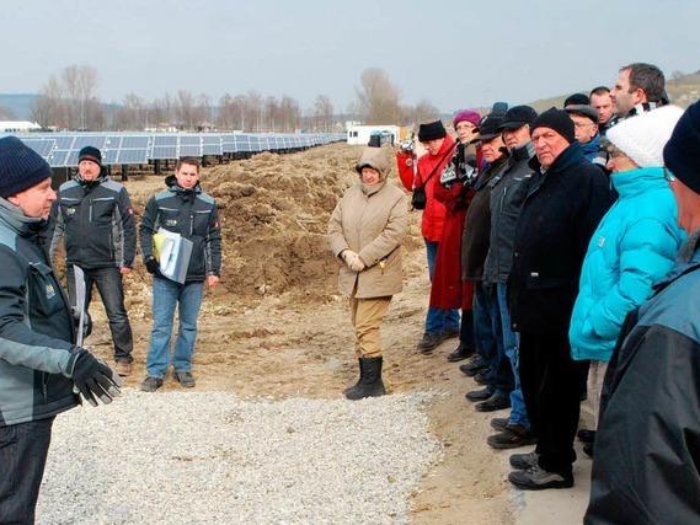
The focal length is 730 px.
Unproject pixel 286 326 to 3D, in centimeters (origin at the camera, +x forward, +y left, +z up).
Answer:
(1041, 91, -91)

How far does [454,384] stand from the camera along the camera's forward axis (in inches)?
261

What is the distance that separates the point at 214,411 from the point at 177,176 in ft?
7.74

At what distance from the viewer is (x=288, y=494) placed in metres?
4.76

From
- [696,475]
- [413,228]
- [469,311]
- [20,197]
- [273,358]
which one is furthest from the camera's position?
[413,228]

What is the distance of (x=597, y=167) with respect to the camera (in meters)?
4.25

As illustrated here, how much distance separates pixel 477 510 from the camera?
4304 mm

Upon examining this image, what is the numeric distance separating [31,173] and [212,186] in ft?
44.9

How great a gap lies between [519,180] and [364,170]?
6.36 feet

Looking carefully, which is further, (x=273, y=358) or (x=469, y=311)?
(x=273, y=358)

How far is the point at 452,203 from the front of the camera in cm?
676

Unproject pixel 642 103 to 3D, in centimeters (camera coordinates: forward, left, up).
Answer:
(502, -200, 108)

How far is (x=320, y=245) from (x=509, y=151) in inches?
300

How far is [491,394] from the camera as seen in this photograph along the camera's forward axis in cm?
591

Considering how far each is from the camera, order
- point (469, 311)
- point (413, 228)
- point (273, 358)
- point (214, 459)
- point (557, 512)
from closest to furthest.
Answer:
1. point (557, 512)
2. point (214, 459)
3. point (469, 311)
4. point (273, 358)
5. point (413, 228)

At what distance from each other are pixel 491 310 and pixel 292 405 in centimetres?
211

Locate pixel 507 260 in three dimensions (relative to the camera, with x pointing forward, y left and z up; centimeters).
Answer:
(512, -110, 2)

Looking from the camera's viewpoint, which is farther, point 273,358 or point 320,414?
point 273,358

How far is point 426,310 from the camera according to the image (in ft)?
32.9

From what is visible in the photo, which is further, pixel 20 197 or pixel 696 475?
pixel 20 197

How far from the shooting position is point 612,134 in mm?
3380

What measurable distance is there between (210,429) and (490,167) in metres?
3.14

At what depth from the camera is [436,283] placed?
22.9 ft
